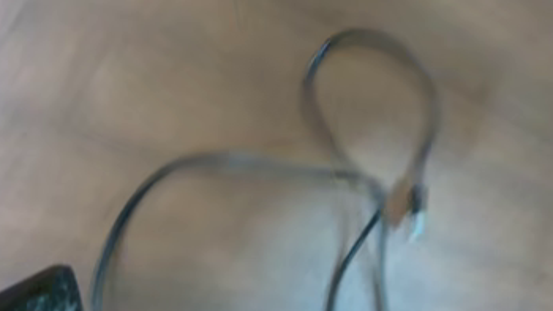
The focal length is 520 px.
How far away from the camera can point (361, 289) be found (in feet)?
1.013

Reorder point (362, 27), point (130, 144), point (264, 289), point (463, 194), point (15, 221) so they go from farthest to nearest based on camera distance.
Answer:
point (463, 194), point (362, 27), point (264, 289), point (130, 144), point (15, 221)

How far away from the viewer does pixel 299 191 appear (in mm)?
290

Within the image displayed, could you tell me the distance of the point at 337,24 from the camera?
30.0 centimetres

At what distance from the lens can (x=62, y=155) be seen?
237 millimetres

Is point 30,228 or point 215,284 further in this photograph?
point 215,284

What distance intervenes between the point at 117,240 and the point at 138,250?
11mm

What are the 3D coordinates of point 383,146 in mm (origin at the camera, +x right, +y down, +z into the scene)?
(67, -6, 316)

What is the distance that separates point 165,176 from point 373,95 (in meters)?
0.135

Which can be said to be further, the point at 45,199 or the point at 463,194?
the point at 463,194

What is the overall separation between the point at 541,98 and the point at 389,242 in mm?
185

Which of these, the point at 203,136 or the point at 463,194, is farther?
the point at 463,194

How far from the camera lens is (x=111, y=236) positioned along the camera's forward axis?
0.247 meters

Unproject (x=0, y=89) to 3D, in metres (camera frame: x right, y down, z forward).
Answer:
(-0.115, -0.028, 0.226)

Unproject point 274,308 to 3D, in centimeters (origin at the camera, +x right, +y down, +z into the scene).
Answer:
(0.0, 8.2, 28.3)

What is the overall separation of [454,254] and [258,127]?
16.7cm

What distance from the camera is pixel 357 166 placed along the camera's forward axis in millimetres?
307

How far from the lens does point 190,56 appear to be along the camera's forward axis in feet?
0.858

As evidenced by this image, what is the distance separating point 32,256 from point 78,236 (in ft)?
0.062

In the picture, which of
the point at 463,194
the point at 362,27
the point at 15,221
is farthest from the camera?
the point at 463,194

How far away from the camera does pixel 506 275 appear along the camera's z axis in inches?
14.45

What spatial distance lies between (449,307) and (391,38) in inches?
7.19

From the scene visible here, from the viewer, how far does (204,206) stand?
0.266 metres
